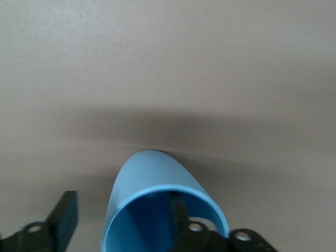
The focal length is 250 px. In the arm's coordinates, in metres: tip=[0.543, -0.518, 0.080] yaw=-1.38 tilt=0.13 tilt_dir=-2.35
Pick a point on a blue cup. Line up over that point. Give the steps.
Blue cup: pixel (159, 210)
Where the gripper would land: (121, 185)
Offset right in the picture ≈ 0.034 m
Offset up in the picture ≈ -0.046 m
Picture right, in the arm's axes = (cos(yaw), sin(yaw)) = (cos(-1.38), sin(-1.38)) = (0.190, -0.982)
Picture up, in the arm's axes = (-sin(yaw), cos(yaw)) = (0.982, 0.190)
Move = offset right · picture right + offset up · picture up = 0.034 · (0.190, -0.982) + (-0.046) · (0.982, 0.190) = (-0.039, -0.042) m
Goal = tip + move = (0.543, -0.518) + (-0.039, -0.042) = (0.504, -0.560) m
Distance to move = √((-0.039)² + (-0.042)²) = 0.057 m
Lined up before the move (within 0.02 m)? 0.057 ≥ 0.02, so no
